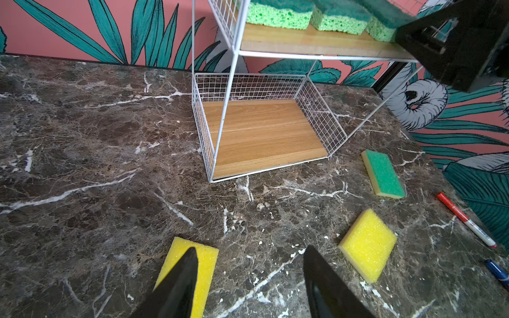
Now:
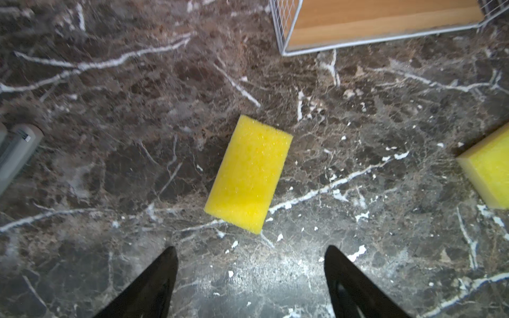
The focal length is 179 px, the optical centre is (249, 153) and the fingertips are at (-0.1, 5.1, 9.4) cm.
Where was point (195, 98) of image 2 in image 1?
[134, 225]
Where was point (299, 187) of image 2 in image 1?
[229, 297]
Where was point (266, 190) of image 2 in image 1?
[196, 308]
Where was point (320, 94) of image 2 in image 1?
[240, 209]
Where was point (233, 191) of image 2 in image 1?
out of view
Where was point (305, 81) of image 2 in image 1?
[228, 200]
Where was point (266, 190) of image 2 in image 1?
[196, 309]
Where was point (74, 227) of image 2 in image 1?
out of view
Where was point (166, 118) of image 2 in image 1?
[101, 248]
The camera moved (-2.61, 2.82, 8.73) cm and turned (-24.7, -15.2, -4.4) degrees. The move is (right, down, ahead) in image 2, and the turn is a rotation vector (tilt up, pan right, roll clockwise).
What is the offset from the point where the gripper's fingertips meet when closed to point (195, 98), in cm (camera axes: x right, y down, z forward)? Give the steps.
Same point in image 1: (134, 225)
Lens distortion: small, but non-square pixels can throw off triangulation
Depth by eye ≈ 23.8 cm
Right of the camera ≈ -7.1 cm
Down from the camera ≈ -6.8 cm
Offset = (right, down, depth) - fingertips = (-7.1, -6.8, 23.8) - (-0.1, 5.1, 9.4) = (-7.0, -11.9, 14.4) cm
Between the fingers? no
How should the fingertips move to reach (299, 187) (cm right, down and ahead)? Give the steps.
Same point in image 1: (229, 297)
Lens distortion: small
With the camera's turn undone = (229, 297) rotated by (24.7, 15.2, 4.4) degrees = (270, 198)
Disparity in x = 270 - 299 = -29 px
Pixels from centre = 270 - 249 = 21 px
Depth = (focal length × move right - pixels from centre × move ahead) / disparity = (179 × (-2.61) - 21 × 8.73) / (-29) = (-467.19 - 183.33) / (-29) = -650.52 / (-29) = 22.4 cm
Right of the camera ≈ 6.3 cm
Down from the camera ≈ 4.0 cm
Offset = (right, down, depth) - fingertips = (6.3, 4.0, 22.4) - (-0.1, 5.1, 9.4) = (6.4, -1.1, 13.0) cm
Between the fingers? no
